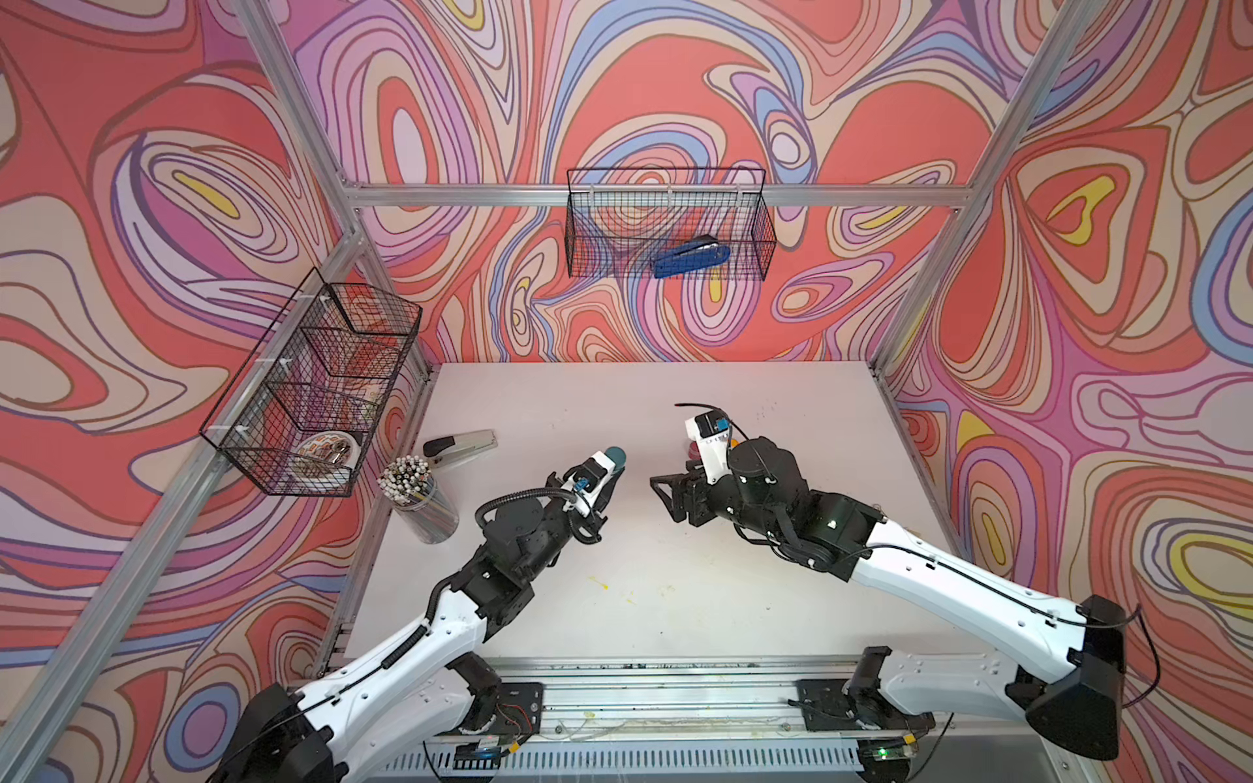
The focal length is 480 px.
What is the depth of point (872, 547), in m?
0.49
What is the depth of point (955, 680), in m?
0.54
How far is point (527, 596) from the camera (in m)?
0.59
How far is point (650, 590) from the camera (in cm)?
87.0
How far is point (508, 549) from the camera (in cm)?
54.0
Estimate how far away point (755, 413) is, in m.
1.13
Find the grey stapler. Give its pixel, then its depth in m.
(470, 444), 1.049 m
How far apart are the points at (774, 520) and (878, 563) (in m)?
0.11
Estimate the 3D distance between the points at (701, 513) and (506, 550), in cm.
25.0
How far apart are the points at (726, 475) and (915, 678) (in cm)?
36.4
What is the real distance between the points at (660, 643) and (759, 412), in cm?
56.8
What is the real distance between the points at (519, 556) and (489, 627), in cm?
8.7
